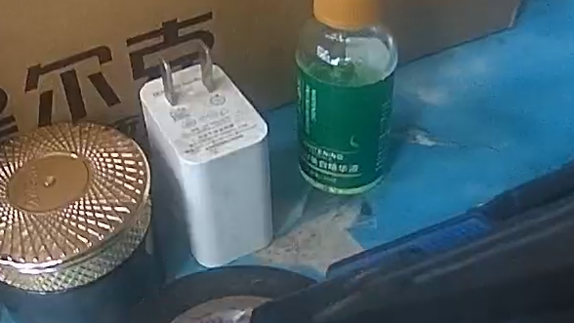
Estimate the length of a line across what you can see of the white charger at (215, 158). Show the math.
Actual size ≈ 2.9 cm
Opposite edges: (172, 175), (266, 140)
Size in pixels = √((266 - 172)² + (175 - 140)²) = 100 px
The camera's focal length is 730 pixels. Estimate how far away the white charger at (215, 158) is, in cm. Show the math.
Depth = focal length × actual size / size in pixels = 730 × 2.9 / 100 = 21.2 cm
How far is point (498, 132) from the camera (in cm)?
29.0
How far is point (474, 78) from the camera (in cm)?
31.3
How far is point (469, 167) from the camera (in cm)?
27.8
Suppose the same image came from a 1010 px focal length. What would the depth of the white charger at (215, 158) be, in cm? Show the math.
Depth = focal length × actual size / size in pixels = 1010 × 2.9 / 100 = 29.3 cm
